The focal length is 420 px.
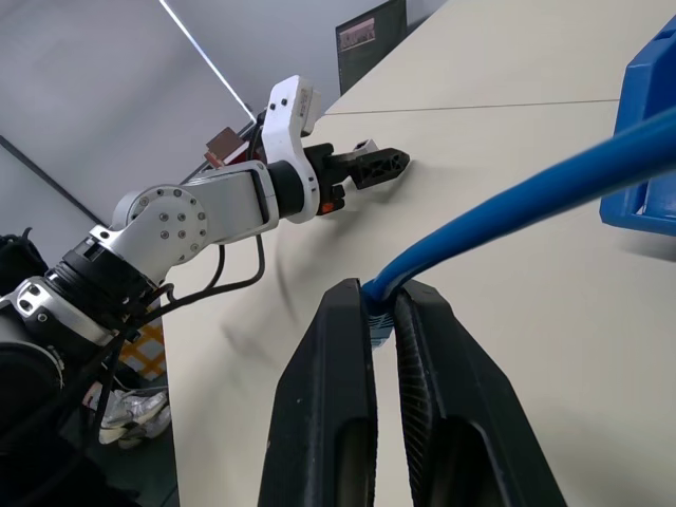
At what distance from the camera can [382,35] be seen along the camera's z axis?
90.6cm

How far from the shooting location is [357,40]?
0.978 m

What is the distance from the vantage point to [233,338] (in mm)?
355

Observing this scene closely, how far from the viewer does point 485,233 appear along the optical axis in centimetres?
6.2

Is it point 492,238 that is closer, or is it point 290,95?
point 492,238

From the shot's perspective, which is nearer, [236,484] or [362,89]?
[236,484]

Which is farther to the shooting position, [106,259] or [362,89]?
[362,89]

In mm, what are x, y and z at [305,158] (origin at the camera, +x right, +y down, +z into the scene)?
(-21, -75, 332)

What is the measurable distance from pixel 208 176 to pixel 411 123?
24.1 centimetres

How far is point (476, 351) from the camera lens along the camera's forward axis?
0.070m

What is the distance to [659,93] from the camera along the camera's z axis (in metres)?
0.171

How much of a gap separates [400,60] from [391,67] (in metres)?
0.017

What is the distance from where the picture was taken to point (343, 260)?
1.130ft

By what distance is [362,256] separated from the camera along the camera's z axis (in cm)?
33.1

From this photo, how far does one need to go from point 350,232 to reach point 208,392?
17.4cm

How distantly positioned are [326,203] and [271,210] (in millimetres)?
58

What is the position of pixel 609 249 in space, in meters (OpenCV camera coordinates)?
(0.136, -0.002, 0.202)
